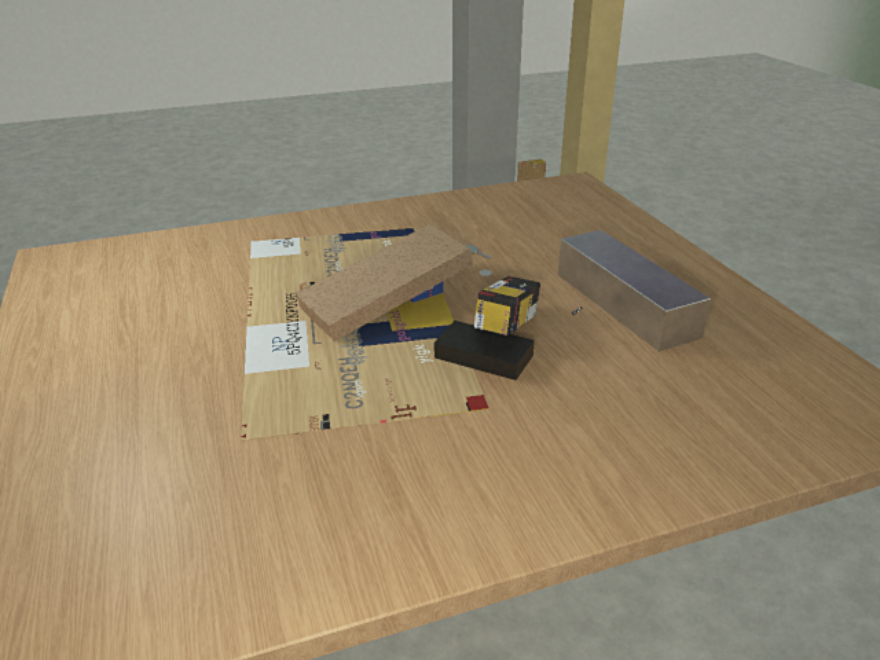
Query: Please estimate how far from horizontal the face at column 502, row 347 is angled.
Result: 0°.
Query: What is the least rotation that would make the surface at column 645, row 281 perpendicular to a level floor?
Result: 90°.
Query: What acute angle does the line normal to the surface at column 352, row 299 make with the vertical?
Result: 12°.
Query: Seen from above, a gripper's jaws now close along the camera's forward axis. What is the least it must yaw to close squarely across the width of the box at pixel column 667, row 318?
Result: 64°.
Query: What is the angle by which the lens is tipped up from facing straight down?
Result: 58°.
